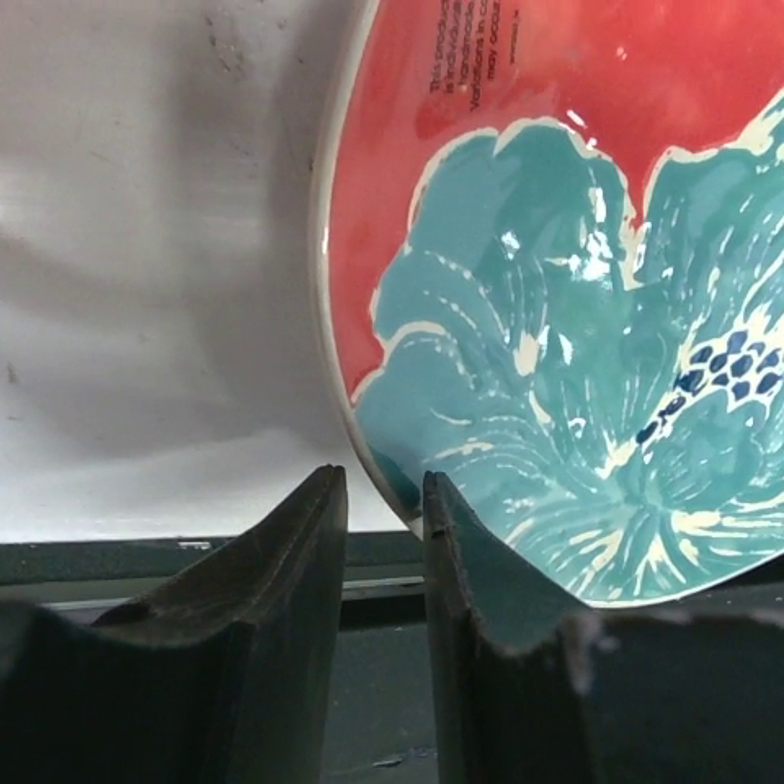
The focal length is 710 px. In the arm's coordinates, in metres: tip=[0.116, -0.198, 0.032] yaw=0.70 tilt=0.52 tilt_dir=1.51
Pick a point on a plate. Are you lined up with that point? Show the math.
Plate: pixel (712, 224)
Going straight down, the gripper lands at: (383, 481)
Error right in the picture ≈ 0.085 m
Error up in the picture ≈ 0.043 m
Picture right, in the arm's axes = (cos(yaw), sin(yaw)) = (cos(0.70), sin(0.70)) = (0.765, 0.644)
Picture up, in the arm's axes = (-sin(yaw), cos(yaw)) = (-0.644, 0.765)
Move = error right * picture right + error up * picture up = 0.085 * (0.765, 0.644) + 0.043 * (-0.644, 0.765) = (0.037, 0.088) m
Target = tip + move = (0.116, -0.198) + (0.037, 0.088) = (0.153, -0.110) m
Distance to move = sqrt(0.037^2 + 0.088^2) = 0.095 m
Lined up (within 0.02 m)? 0.095 >= 0.02, so no
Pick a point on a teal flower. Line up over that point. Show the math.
Teal flower: pixel (663, 379)
Going straight down, the gripper lands at: (383, 481)
Error right in the picture ≈ 0.080 m
Error up in the picture ≈ 0.003 m
Picture right, in the arm's axes = (cos(yaw), sin(yaw)) = (cos(0.70), sin(0.70)) = (0.765, 0.644)
Picture up, in the arm's axes = (-sin(yaw), cos(yaw)) = (-0.644, 0.765)
Move = error right * picture right + error up * picture up = 0.080 * (0.765, 0.644) + 0.003 * (-0.644, 0.765) = (0.059, 0.054) m
Target = tip + move = (0.116, -0.198) + (0.059, 0.054) = (0.175, -0.144) m
Distance to move = sqrt(0.059^2 + 0.054^2) = 0.080 m
Lined up to begin with (within 0.02 m)? 0.080 >= 0.02, so no
